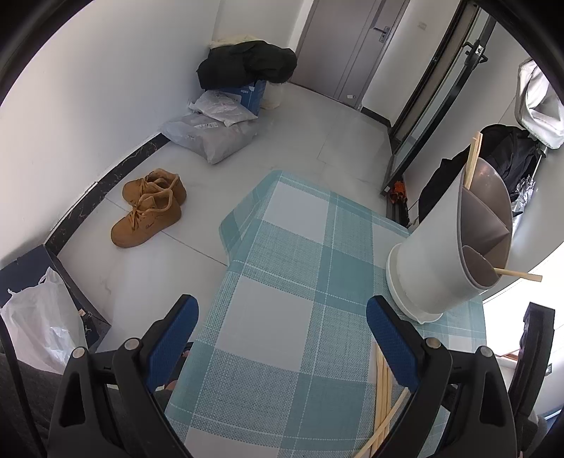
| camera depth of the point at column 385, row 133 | 1811 mm |
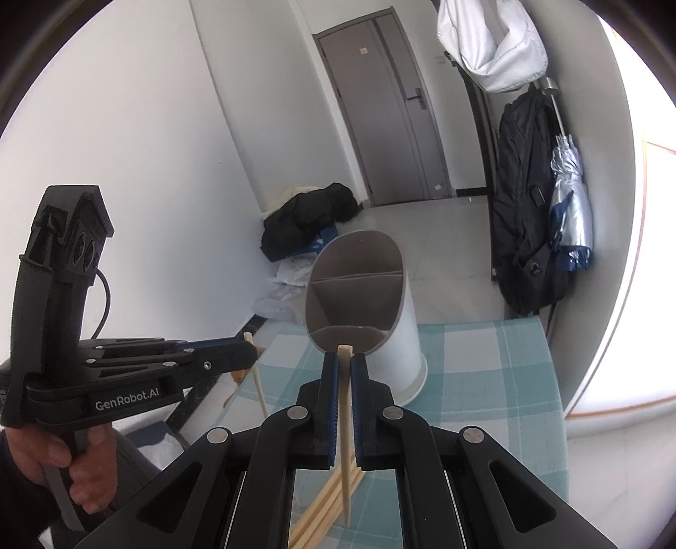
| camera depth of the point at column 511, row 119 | 315 mm |
